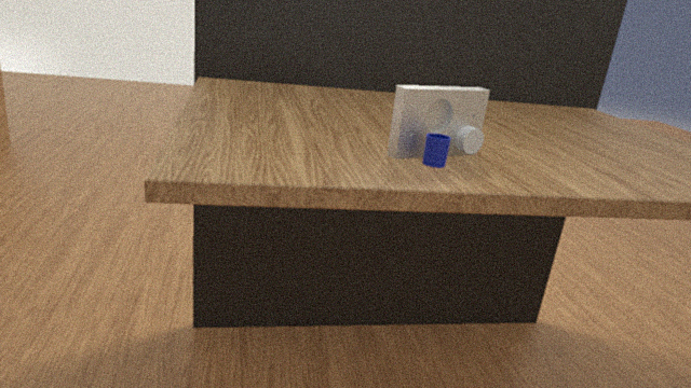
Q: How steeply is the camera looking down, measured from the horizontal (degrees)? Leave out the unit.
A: 21
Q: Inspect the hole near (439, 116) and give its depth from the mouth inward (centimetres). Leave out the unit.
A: 1.1
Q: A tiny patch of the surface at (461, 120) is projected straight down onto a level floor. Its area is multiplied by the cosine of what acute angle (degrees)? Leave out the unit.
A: 89
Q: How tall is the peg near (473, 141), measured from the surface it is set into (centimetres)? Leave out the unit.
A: 2.0
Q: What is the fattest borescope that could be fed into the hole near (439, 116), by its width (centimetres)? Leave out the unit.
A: 5.3
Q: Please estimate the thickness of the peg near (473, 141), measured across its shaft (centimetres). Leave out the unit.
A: 4.1
